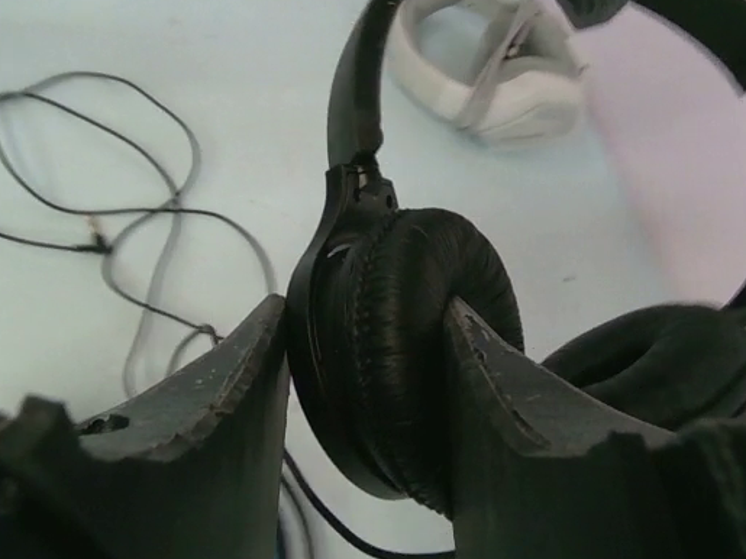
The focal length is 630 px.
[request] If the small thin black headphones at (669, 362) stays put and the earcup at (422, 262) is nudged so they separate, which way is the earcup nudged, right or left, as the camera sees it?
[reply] left
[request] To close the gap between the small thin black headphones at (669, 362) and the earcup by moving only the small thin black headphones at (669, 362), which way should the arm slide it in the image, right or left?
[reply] left
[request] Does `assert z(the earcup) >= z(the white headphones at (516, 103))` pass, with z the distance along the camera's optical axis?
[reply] no
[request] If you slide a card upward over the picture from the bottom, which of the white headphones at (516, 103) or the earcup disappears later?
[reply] the white headphones
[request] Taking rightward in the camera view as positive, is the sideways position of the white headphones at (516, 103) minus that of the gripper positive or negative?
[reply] positive
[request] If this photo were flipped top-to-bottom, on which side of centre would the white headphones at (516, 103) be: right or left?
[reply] right
